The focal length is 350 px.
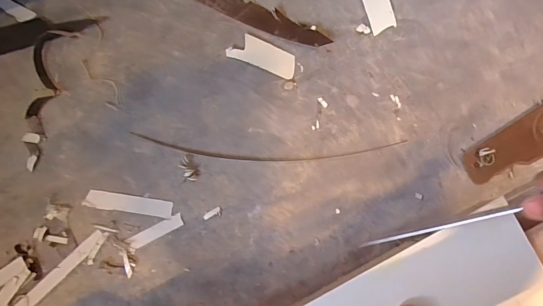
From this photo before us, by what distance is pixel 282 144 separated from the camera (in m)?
0.55

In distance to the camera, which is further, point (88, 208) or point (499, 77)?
point (499, 77)

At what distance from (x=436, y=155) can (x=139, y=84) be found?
1.573 ft

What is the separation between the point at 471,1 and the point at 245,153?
0.47 meters

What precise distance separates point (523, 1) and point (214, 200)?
24.70 inches

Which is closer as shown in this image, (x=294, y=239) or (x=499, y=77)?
(x=294, y=239)

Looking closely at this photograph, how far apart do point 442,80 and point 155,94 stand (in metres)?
0.46

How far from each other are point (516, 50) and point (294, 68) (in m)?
0.38

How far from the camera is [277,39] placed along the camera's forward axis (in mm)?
562

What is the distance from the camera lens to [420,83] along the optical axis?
580 millimetres

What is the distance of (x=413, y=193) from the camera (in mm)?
557

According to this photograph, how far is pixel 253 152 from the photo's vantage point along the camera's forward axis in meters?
0.54

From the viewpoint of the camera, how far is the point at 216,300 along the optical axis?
51.0 cm

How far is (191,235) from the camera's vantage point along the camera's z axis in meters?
0.53

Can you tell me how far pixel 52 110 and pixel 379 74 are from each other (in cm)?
50.8

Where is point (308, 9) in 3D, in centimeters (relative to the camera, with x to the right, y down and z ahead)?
(6.0, -23.2, 57.3)

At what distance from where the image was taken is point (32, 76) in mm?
516

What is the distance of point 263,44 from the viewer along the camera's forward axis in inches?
21.95

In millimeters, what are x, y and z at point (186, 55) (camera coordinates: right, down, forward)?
(-133, -152, 550)

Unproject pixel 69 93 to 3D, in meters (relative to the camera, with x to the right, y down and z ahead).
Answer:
(-0.302, -0.089, 0.527)

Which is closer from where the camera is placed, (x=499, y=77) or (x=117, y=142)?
(x=117, y=142)
